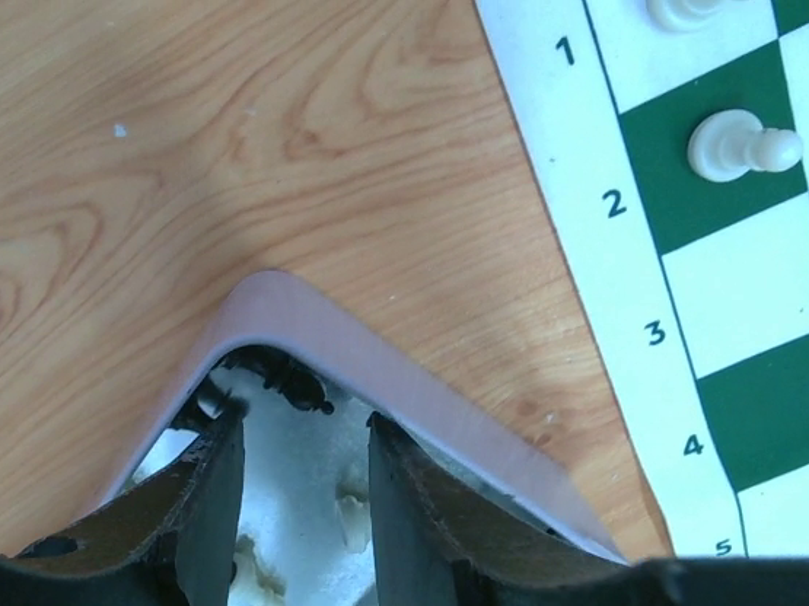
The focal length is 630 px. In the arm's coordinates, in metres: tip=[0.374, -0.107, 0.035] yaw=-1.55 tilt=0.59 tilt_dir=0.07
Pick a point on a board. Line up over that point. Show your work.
Board: pixel (748, 274)
Where the gripper would land: (308, 395)
Gap right in the image ≈ 0.112 m
Gap up in the image ≈ 0.035 m
Image right, in the arm's axes = (cos(yaw), sin(yaw)) = (cos(-1.55), sin(-1.55)) = (0.021, -1.000)
Image up, in the arm's axes = (-sin(yaw), cos(yaw)) = (1.000, 0.021)
Move = gap right × image right + gap up × image up = 0.112 × (0.021, -1.000) + 0.035 × (1.000, 0.021) = (0.037, -0.111) m
New position = tip + move = (0.374, -0.107) + (0.037, -0.111) = (0.411, -0.218) m
Length of the move = √(0.037² + (-0.111)²) = 0.117 m
Lined up before moving (within 0.02 m)? 0.117 ≥ 0.02, so no
